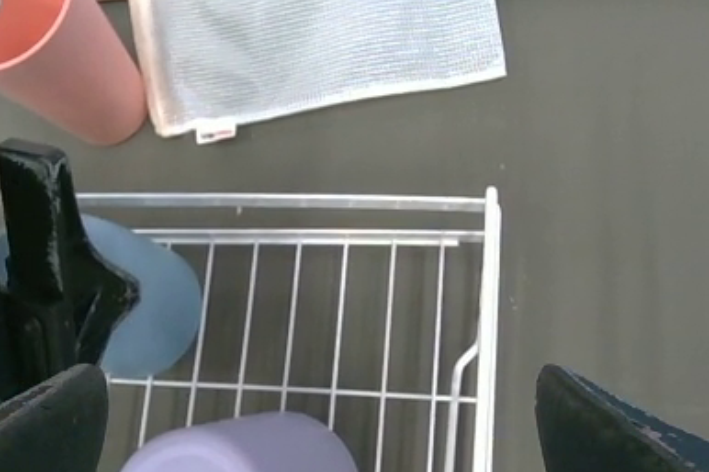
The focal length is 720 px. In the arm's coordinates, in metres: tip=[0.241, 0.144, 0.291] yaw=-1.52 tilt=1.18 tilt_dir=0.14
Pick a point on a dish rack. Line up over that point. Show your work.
Dish rack: pixel (351, 303)
Going straight down, the gripper lands at: (423, 459)
Error right in the picture: about -0.040 m
Error up in the picture: about 0.092 m
Picture right, in the arm's axes = (cos(yaw), sin(yaw)) = (cos(-1.52), sin(-1.52)) = (0.051, -0.999)
Picture up, in the arm's axes = (-sin(yaw), cos(yaw)) = (0.999, 0.051)
Move = error right * picture right + error up * picture up = -0.040 * (0.051, -0.999) + 0.092 * (0.999, 0.051) = (0.090, 0.045) m
New position = tip + move = (0.241, 0.144) + (0.090, 0.045) = (0.331, 0.189) m
Distance to move = sqrt(0.090^2 + 0.045^2) = 0.101 m
Lined up already (within 0.02 m)? 0.101 >= 0.02, so no
